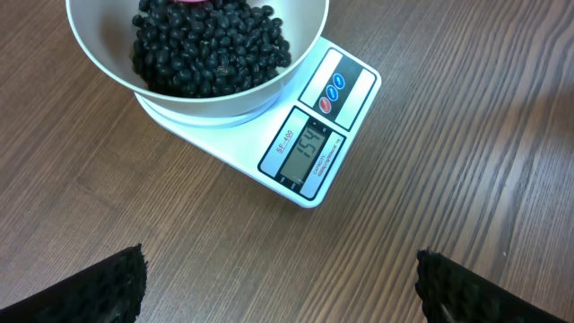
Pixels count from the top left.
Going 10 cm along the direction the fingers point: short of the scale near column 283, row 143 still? yes
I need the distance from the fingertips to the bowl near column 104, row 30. 20.9 cm
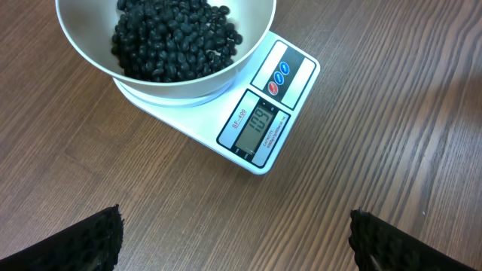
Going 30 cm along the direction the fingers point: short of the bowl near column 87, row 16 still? no
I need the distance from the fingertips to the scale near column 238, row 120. 16.6 cm
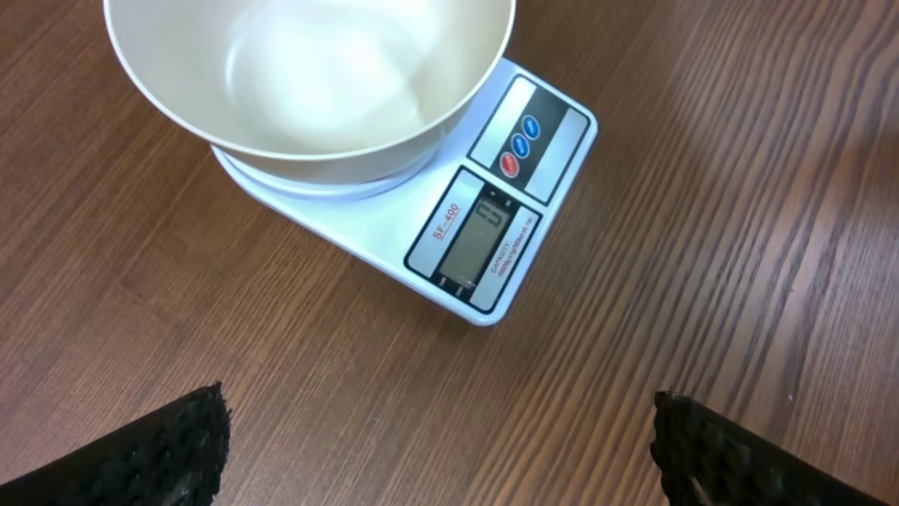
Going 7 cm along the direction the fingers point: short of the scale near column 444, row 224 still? yes
